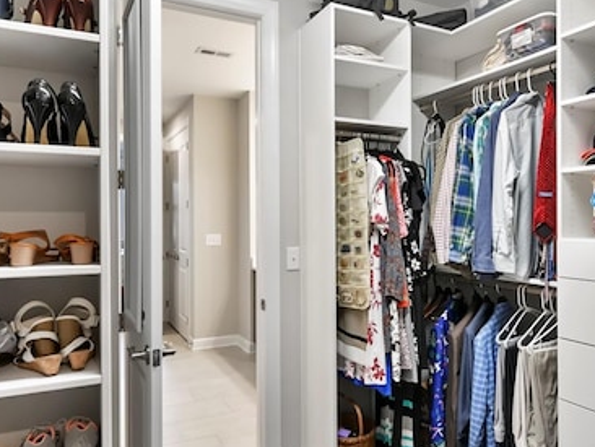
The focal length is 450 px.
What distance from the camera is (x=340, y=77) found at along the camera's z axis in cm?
232

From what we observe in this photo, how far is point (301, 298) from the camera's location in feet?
7.54

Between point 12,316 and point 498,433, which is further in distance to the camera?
point 498,433

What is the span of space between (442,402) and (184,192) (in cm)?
360

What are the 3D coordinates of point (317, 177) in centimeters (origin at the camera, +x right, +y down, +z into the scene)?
(9, -21, 212)

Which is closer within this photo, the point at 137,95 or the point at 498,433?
the point at 137,95

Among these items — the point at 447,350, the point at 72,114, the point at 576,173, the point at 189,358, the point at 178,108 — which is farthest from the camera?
the point at 178,108

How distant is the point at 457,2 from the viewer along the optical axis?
2.68 meters

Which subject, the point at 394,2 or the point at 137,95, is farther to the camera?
the point at 394,2

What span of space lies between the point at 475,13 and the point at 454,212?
1.01 metres

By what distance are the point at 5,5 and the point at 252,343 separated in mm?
3597

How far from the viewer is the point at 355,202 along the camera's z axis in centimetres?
207

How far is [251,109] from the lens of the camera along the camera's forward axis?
14.3 ft

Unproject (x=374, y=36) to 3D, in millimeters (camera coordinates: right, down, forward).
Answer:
(398, -964, 2342)

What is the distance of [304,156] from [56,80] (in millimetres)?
1124

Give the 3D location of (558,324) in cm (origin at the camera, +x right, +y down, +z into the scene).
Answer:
(101, 39, 177)

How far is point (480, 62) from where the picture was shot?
2.54 m

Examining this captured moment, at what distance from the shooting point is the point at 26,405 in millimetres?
1475

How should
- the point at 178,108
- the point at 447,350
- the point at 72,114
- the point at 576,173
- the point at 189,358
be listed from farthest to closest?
the point at 178,108 → the point at 189,358 → the point at 447,350 → the point at 576,173 → the point at 72,114

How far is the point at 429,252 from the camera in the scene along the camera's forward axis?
2346mm

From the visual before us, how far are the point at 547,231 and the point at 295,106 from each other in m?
1.28

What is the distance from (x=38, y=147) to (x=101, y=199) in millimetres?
203

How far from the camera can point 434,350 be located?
7.14 ft
